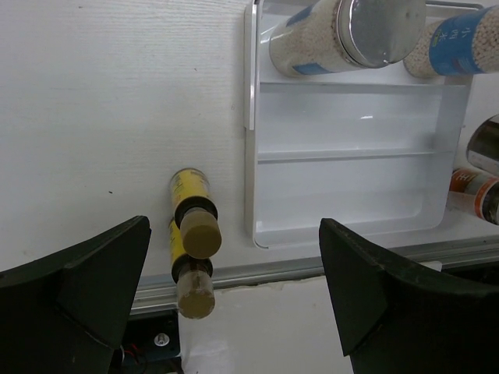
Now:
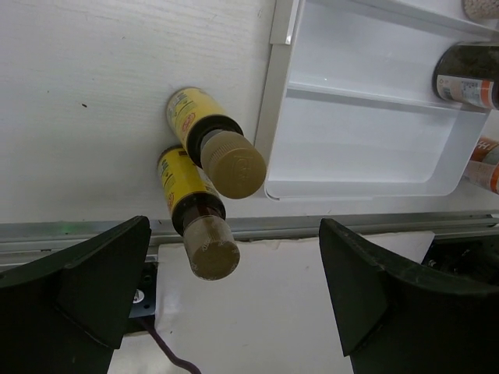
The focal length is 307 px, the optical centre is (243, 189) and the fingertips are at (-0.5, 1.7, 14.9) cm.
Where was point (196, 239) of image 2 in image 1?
[182, 288]
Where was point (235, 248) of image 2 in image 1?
[210, 293]
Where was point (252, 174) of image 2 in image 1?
[211, 240]
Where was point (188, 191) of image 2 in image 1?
[182, 251]
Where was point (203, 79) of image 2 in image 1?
[196, 159]
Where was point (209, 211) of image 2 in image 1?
[197, 266]
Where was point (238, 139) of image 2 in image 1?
[203, 216]
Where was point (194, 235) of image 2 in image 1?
[181, 286]
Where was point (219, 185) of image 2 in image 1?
[189, 251]
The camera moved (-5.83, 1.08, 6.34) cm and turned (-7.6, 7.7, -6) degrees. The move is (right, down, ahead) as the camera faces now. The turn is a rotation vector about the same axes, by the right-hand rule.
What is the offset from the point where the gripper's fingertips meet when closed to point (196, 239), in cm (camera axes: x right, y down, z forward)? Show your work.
Same point in image 1: (182, 288)
Lens distortion: small
Without the rotation = (182, 288) rotated by (7.6, -7.7, 6) degrees = (132, 239)
Parallax in x = 132 - 196 = -64 px
Pixels from centre = 132 - 243 = -111 px
Depth = (focal length * move right - pixels from centre * move ahead) / parallax = (307 * (-5.83) - (-111) * 6.34) / (-64) = (-1789.81 - (-703.74)) / (-64) = -1086.07 / (-64) = 17.0 cm
Right of the camera = (x - centre x) * depth / focal length = (196 - 243) * 17.0 / 307 = -2.6 cm
Down from the camera = (y - centre y) * depth / focal length = (239 - 189) * 17.0 / 307 = 2.8 cm
From the fingertips = (right, down, depth) - fingertips = (-2.6, 2.8, 17.0) - (-0.5, 1.7, 14.9) = (-2.1, 1.1, 2.1) cm
Is that point where the fingertips would close? no
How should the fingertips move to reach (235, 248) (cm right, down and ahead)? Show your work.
Same point in image 1: (210, 293)
Lens distortion: small
Without the rotation = (210, 293) rotated by (7.6, -7.7, 6) degrees = (161, 245)
Parallax in x = 161 - 235 = -74 px
Pixels from centre = 161 - 243 = -82 px
Depth = (focal length * move right - pixels from centre * move ahead) / parallax = (307 * (-5.83) - (-82) * 6.34) / (-74) = (-1789.81 - (-519.88)) / (-74) = -1269.93 / (-74) = 17.2 cm
Right of the camera = (x - centre x) * depth / focal length = (235 - 243) * 17.2 / 307 = -0.4 cm
Down from the camera = (y - centre y) * depth / focal length = (248 - 189) * 17.2 / 307 = 3.3 cm
From the fingertips = (right, down, depth) - fingertips = (-0.4, 3.3, 17.2) - (-0.5, 1.7, 14.9) = (0.1, 1.6, 2.3) cm
Is that point where the fingertips would close? no
